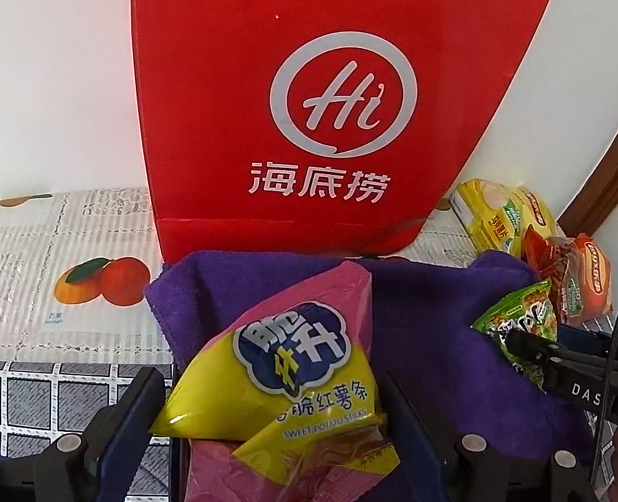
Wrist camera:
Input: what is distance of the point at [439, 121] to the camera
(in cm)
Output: It's roughly 20.1 centimeters from the lens.
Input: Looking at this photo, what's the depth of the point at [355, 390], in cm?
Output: About 9.3 centimeters.
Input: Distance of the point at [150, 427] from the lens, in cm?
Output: 8.6 centimeters or so.
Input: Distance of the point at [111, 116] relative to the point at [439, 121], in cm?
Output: 26.6 centimeters or so.
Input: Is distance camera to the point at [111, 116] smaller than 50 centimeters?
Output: yep
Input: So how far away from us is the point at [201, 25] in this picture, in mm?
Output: It's about 131 millimeters away.
